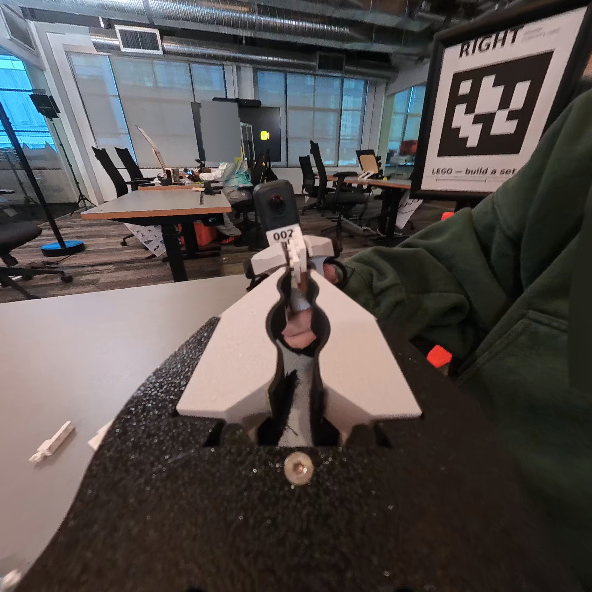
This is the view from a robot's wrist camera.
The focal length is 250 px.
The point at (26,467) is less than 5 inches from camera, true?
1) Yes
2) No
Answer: 2) No
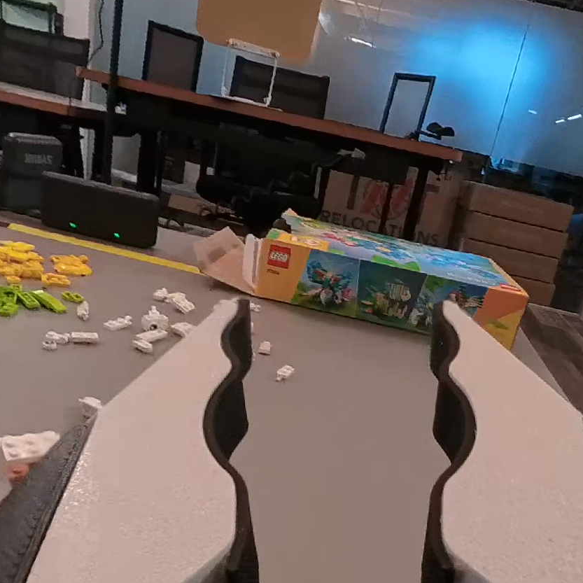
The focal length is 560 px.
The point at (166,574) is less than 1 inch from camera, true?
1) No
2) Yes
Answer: 1) No
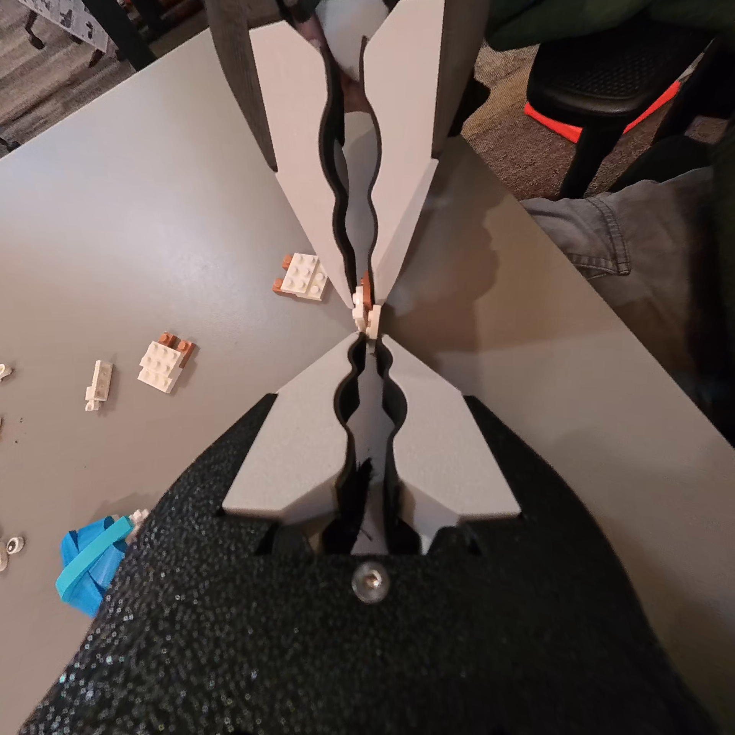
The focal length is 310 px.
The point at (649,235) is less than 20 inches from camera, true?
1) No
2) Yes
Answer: 2) Yes
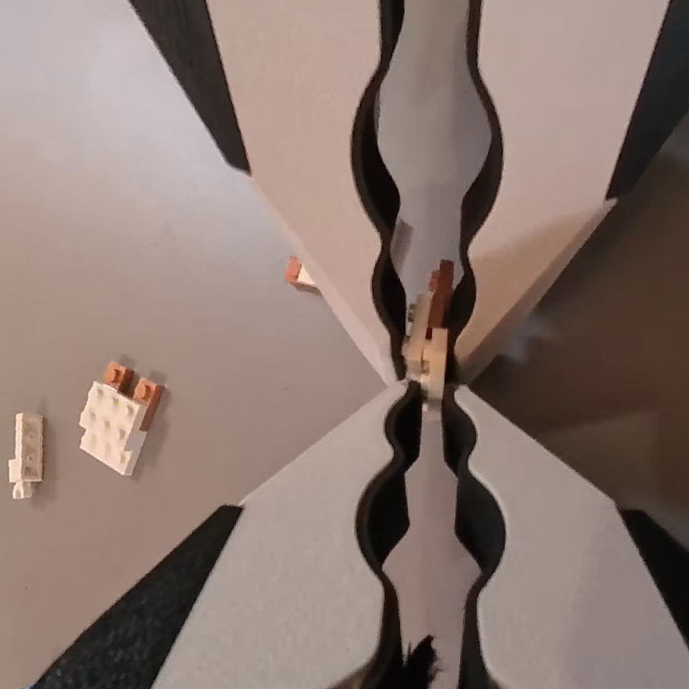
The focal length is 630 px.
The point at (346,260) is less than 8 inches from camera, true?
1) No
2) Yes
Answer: 2) Yes
